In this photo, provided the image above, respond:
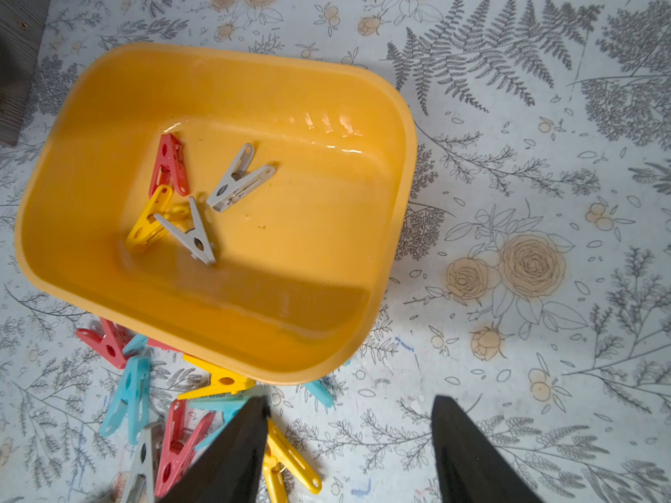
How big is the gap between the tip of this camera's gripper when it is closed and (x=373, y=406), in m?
0.103

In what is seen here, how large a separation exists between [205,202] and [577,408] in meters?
0.292

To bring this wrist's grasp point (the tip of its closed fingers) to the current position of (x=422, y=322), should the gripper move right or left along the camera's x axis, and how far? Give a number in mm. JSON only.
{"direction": "right", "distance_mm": 54}

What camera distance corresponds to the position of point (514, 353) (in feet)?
0.564

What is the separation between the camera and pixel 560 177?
0.604ft

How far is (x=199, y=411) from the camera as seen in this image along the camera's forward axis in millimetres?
213

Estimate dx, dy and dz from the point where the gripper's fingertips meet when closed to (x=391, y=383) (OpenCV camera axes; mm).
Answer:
(32, 31, 90)

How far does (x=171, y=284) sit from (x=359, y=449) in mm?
181

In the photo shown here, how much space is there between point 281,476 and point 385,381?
0.298 feet

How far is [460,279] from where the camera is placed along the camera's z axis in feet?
0.614

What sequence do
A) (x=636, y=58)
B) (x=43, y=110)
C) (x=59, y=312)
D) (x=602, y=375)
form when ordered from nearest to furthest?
(x=602, y=375) → (x=636, y=58) → (x=59, y=312) → (x=43, y=110)

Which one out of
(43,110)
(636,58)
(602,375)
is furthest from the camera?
(43,110)

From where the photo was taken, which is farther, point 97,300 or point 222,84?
point 222,84

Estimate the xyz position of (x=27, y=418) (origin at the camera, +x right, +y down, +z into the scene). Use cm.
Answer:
(-25.4, 12.9, 24.6)

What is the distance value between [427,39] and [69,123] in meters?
0.274

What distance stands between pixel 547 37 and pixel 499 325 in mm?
204

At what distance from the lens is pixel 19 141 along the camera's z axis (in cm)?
31.3

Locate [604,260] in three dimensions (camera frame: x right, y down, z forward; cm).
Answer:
(17.0, 0.5, 17.0)

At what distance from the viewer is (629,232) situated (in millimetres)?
169

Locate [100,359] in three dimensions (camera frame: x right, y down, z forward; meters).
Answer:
(-0.192, 0.082, 0.241)

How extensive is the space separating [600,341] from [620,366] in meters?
0.015

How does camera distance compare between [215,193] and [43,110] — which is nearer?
[215,193]

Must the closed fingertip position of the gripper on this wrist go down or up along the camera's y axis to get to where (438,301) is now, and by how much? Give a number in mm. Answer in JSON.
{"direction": "up", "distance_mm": 19}

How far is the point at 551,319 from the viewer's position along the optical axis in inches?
6.72

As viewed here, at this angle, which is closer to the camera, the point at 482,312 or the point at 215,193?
the point at 482,312

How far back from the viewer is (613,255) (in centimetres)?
16.9

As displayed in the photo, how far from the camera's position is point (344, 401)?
0.190m
